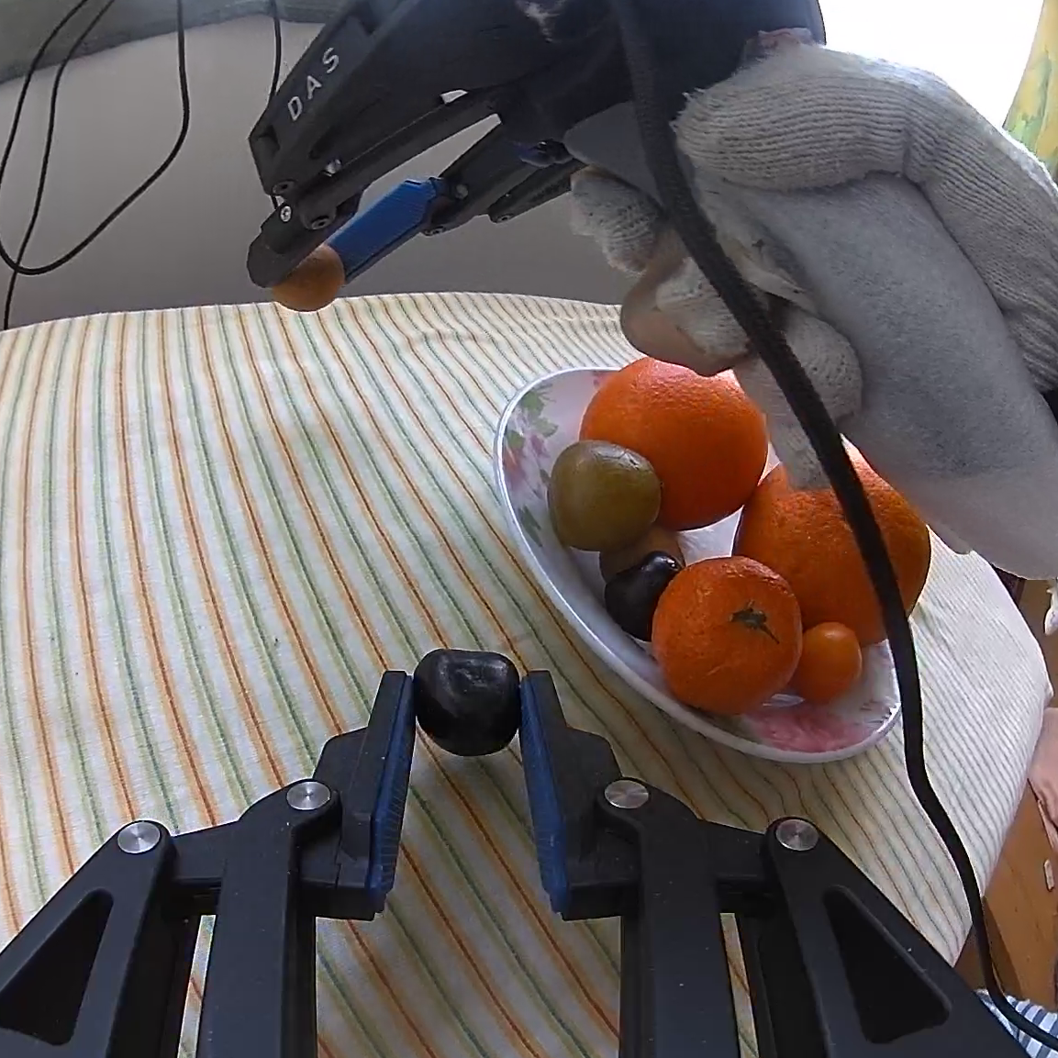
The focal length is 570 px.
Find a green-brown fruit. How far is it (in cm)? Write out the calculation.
Position in the image: (603, 486)
Opposite edges: (599, 550), (609, 443)
Size in pixels = sqrt((609 - 599)^2 + (550 - 443)^2) = 107 px
True size: about 3.0 cm
Distance from the camera = focal length * true size / size in pixels = 570 * 3.0 / 107 = 16.0 cm
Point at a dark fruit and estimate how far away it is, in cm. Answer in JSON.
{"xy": [465, 694], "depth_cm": 11.3}
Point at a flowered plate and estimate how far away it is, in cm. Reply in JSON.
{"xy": [541, 420], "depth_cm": 19.2}
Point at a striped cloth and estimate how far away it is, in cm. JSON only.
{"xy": [67, 582], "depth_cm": 12.9}
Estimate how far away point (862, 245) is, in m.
0.07
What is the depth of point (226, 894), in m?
0.06
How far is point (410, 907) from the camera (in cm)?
10.3
